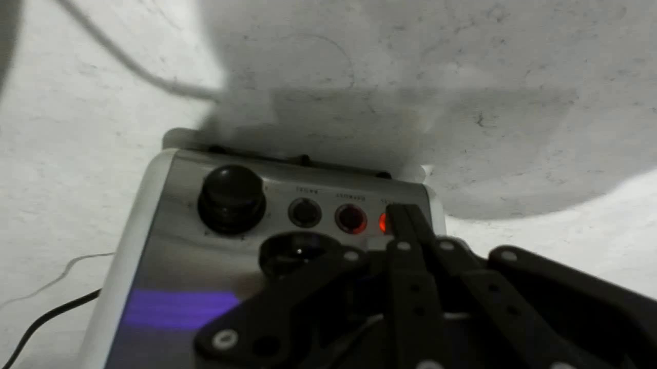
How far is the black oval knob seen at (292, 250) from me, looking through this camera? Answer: About 16.0 centimetres.
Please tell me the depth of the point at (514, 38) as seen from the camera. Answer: About 15.6 centimetres.
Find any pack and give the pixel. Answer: I can't tell, because I don't see any pack.
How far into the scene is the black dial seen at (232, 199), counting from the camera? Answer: About 15.5 centimetres.
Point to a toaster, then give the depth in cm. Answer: (200, 261), 15.6 centimetres
